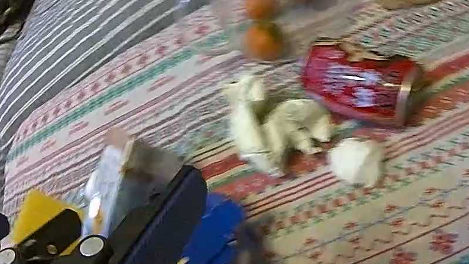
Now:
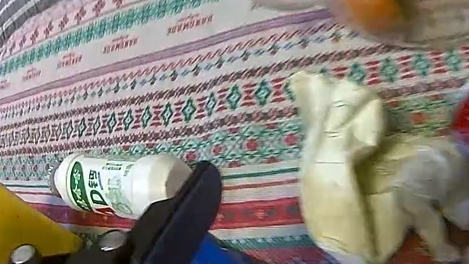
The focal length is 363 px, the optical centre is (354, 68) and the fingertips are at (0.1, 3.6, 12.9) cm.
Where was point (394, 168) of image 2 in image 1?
[275, 112]
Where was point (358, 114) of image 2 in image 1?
[251, 89]
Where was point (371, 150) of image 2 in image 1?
[261, 104]
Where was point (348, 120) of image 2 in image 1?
[246, 92]
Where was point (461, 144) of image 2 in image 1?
[313, 96]
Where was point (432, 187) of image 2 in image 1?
[294, 114]
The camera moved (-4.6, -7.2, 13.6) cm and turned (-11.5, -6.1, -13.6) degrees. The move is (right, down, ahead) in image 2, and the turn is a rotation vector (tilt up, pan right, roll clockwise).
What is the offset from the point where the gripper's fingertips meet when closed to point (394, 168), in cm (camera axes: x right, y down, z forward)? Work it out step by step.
Match in image 1: (275, 112)
Lens distortion: small
Corrected for the turn = (275, 112) rotated by (11.5, 6.1, 13.6) degrees = (315, 24)
Shift in y = 24 - 168 = -144 px
Pixels from centre = 24 - 68 = -44 px
Depth = (focal length * move down - pixels from centre * move ahead) / shift = (363 * (-7.2) - (-44) * 13.6) / (-144) = (-2613.6 - (-598.4)) / (-144) = -2015.2 / (-144) = 14.0 cm
Right of the camera ~ 1.6 cm
Down from the camera ~ 4.0 cm
From the fingertips = (right, down, depth) - fingertips = (1.6, 4.0, 14.0) - (0.1, 3.6, 12.9) = (1.5, 0.4, 1.1) cm
Between the fingers? maybe
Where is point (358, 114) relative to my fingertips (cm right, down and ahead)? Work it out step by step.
Match in image 1: (251, 89)
Lens distortion: small
Corrected for the turn = (251, 89) rotated by (11.5, 6.1, 13.6) degrees = (297, -3)
Shift in y = -3 - 114 = -117 px
Pixels from centre = -3 - 68 = -71 px
Depth = (focal length * move down - pixels from centre * move ahead) / shift = (363 * (-7.2) - (-71) * 13.6) / (-117) = (-2613.6 - (-965.6)) / (-117) = -1648 / (-117) = 14.1 cm
Right of the camera = (x - centre x) * depth / focal length = (358 - 354) * 14.1 / 363 = 0.2 cm
Down from the camera = (y - centre y) * depth / focal length = (114 - 68) * 14.1 / 363 = 1.8 cm
From the fingertips = (right, down, depth) - fingertips = (0.2, 1.8, 14.1) - (0.1, 3.6, 12.9) = (0.1, -1.8, 1.2) cm
Between the fingers? no
